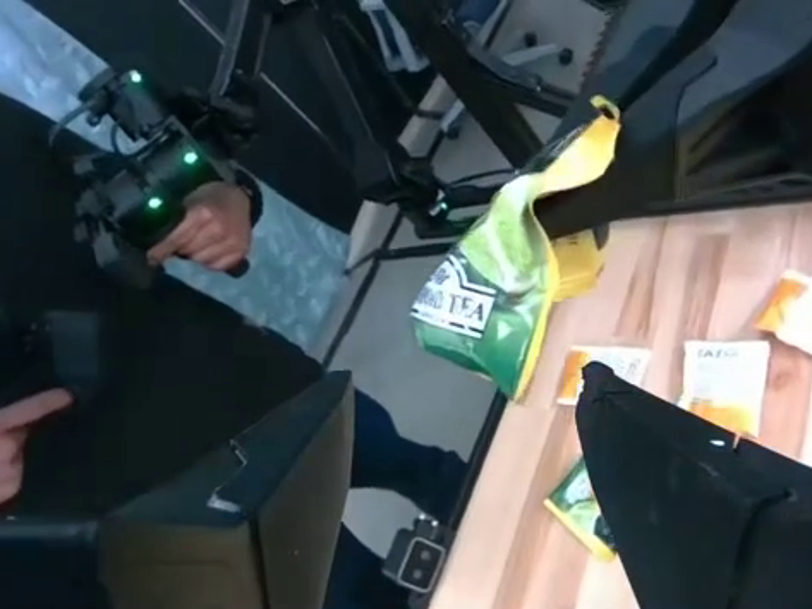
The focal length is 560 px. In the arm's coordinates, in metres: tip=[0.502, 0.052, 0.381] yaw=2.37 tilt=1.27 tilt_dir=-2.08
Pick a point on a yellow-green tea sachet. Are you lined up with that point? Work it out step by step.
Yellow-green tea sachet: pixel (498, 277)
Going straight down, the gripper lands: below the picture
Gap right in the picture ≈ 0.012 m
Gap up in the picture ≈ 0.022 m
Picture right, in the arm's axes = (cos(yaw), sin(yaw)) = (cos(2.37), sin(2.37)) = (-0.717, 0.697)
Picture up, in the arm's axes = (-sin(yaw), cos(yaw)) = (-0.697, -0.717)
Move = gap right * picture right + gap up * picture up = 0.012 * (-0.717, 0.697) + 0.022 * (-0.697, -0.717) = (-0.024, -0.007) m
Goal = tip + move = (0.502, 0.052) + (-0.024, -0.007) = (0.478, 0.045) m
Length of the move = sqrt((-0.024)^2 + (-0.007)^2) = 0.025 m
Lined up (within 0.02 m)? 0.025 >= 0.02, so no
